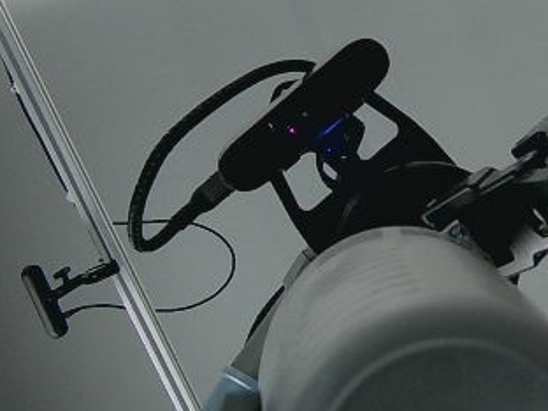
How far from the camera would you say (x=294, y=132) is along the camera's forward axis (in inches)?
13.20

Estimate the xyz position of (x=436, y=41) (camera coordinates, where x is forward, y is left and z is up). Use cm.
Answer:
(243.3, -49.4, 50.1)

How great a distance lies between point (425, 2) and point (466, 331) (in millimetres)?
2395

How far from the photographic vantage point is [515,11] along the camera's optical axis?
2.391 metres

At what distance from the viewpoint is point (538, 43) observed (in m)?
2.405

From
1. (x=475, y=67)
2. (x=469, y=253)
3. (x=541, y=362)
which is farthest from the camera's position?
(x=475, y=67)

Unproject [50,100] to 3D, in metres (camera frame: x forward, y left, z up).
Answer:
(1.354, 0.357, 0.170)

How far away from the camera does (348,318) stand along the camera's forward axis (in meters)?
0.150

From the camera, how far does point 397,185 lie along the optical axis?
1.017 feet

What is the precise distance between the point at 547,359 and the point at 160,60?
2.457m

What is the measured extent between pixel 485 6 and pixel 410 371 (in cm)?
242.4

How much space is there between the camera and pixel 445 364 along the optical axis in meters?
0.140

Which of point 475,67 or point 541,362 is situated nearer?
point 541,362

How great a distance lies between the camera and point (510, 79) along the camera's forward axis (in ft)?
7.998

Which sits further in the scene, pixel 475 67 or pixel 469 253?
pixel 475 67

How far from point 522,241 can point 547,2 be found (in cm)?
233.4

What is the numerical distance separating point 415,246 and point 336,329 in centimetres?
4.3

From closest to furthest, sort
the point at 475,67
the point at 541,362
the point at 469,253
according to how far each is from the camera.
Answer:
the point at 541,362 < the point at 469,253 < the point at 475,67

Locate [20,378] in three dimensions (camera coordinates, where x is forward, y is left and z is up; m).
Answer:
(2.717, 0.783, -0.534)

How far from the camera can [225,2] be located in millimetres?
2462

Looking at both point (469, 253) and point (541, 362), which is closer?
point (541, 362)

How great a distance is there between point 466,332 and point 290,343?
4.0 cm

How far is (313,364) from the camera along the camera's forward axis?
0.146 meters
